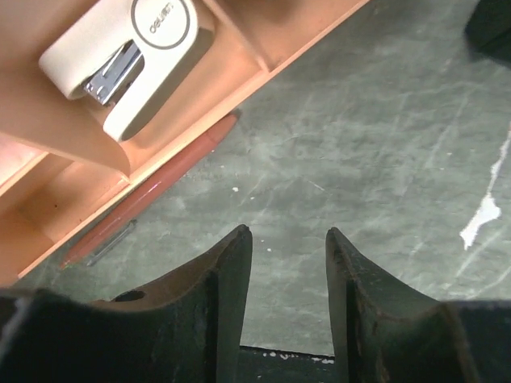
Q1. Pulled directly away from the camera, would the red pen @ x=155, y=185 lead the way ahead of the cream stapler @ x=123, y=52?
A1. yes

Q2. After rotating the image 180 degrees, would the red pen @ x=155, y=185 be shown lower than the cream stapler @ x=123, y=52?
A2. no

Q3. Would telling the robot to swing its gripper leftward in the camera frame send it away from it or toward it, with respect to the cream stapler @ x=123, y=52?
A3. toward it

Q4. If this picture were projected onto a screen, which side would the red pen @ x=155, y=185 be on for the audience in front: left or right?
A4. left

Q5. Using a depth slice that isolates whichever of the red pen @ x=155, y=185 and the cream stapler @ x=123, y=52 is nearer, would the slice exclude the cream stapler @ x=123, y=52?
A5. no

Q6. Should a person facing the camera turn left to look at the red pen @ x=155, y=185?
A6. no

